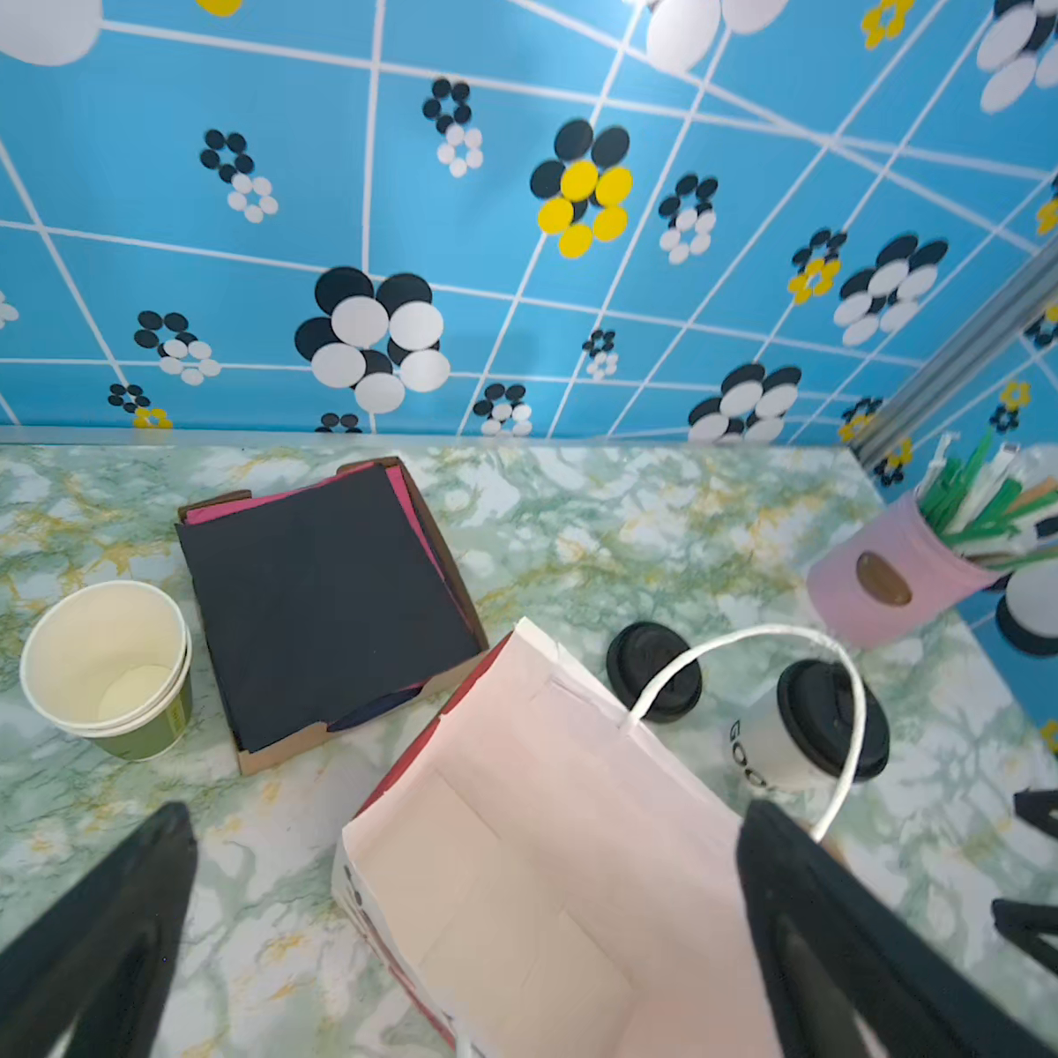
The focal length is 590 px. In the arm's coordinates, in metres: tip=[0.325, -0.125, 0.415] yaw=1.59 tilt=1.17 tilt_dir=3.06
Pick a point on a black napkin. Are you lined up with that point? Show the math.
Black napkin: pixel (321, 604)
Going straight down, the gripper lands at: (314, 972)
Gap right in the picture ≈ -0.030 m
Gap up in the picture ≈ 0.230 m
Picture right, in the arm's axes = (cos(yaw), sin(yaw)) = (cos(1.59), sin(1.59)) = (-0.019, 1.000)
Picture up, in the arm's axes = (-sin(yaw), cos(yaw)) = (-1.000, -0.019)
Move = gap right × picture right + gap up × picture up = -0.030 × (-0.019, 1.000) + 0.230 × (-1.000, -0.019) = (-0.229, -0.034) m
Target = tip + move = (0.325, -0.125) + (-0.229, -0.034) = (0.096, -0.159) m
Length of the move = √((-0.229)² + (-0.034)²) = 0.232 m
Lined up (within 0.02 m)? 0.232 ≥ 0.02, so no
